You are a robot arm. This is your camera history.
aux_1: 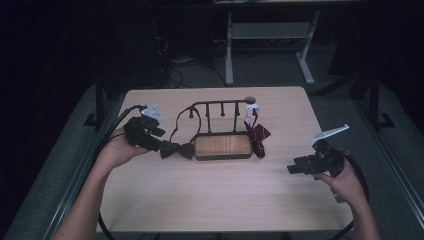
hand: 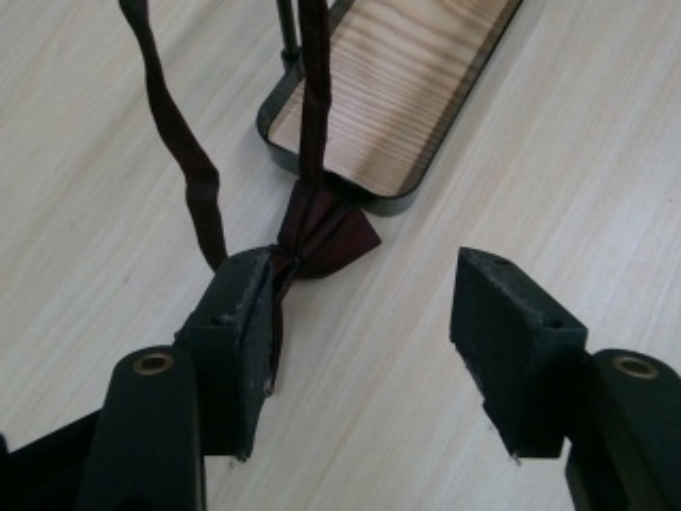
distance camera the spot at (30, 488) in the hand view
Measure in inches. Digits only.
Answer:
2.3
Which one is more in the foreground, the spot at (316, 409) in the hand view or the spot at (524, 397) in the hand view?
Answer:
spot at (524, 397) in the hand view
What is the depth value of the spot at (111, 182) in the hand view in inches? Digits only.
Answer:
11.2
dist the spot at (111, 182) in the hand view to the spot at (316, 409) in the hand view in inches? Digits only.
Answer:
7.4
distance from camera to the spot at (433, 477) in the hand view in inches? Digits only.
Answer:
9.2
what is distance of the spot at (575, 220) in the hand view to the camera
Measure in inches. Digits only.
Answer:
10.4
